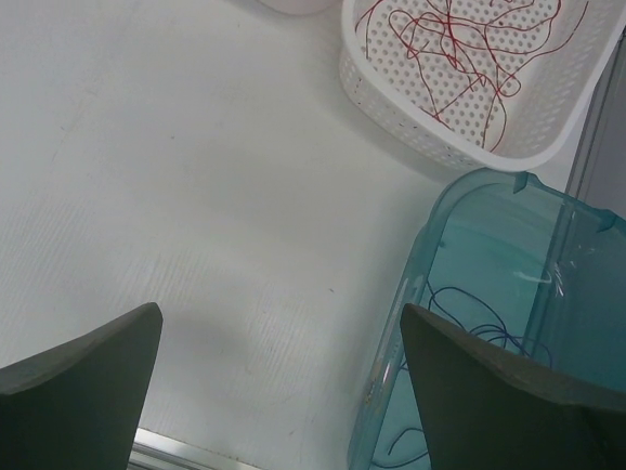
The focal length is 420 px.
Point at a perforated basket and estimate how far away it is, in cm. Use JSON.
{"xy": [388, 98], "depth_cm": 35.1}
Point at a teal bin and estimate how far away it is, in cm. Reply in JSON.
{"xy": [409, 282], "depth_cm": 36.1}
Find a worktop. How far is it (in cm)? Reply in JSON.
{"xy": [150, 162], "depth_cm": 39.7}
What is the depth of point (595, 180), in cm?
51.7
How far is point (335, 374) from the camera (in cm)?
41.5
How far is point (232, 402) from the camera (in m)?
0.39
